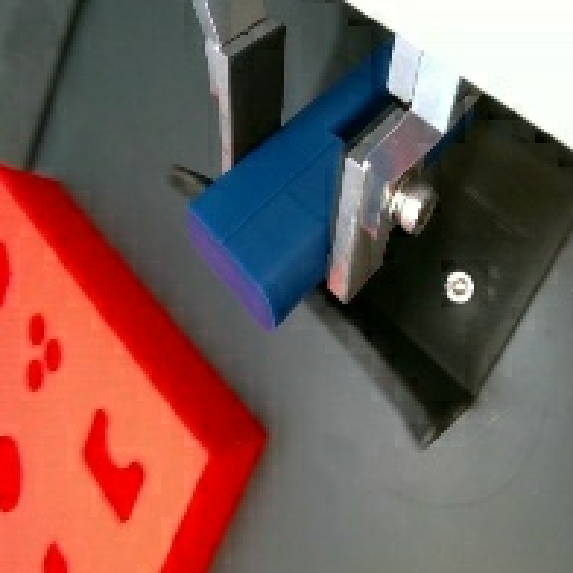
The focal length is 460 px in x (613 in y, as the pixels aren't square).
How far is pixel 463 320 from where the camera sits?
186mm

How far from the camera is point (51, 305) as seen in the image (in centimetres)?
25.7

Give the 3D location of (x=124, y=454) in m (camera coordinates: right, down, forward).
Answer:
(-0.081, 0.063, 0.222)

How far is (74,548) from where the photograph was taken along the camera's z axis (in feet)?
0.780

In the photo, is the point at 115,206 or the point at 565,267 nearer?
the point at 565,267

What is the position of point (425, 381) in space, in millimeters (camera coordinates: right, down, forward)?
(47, 24, 156)

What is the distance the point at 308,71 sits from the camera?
0.778ft

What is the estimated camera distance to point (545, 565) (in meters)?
0.174

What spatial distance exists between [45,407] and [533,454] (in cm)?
24.8

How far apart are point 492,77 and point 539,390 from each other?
13.7 cm

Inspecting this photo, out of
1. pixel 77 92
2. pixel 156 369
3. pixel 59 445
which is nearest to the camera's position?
pixel 156 369

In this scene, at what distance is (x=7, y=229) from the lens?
0.284 m

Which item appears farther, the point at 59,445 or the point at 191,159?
the point at 191,159

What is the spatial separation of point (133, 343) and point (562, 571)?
7.89 inches

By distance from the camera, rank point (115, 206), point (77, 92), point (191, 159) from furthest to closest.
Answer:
point (77, 92)
point (115, 206)
point (191, 159)

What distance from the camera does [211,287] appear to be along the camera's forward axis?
262 millimetres

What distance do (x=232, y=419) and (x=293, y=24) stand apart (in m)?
0.157

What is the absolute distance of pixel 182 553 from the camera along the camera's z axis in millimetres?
218

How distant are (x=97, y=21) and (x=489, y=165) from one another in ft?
0.911

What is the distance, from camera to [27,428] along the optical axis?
0.867 ft

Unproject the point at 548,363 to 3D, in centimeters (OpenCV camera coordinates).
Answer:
(10.0, 2.2, 17.7)

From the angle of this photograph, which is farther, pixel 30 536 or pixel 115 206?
pixel 115 206

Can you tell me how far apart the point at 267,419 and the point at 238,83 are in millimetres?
140
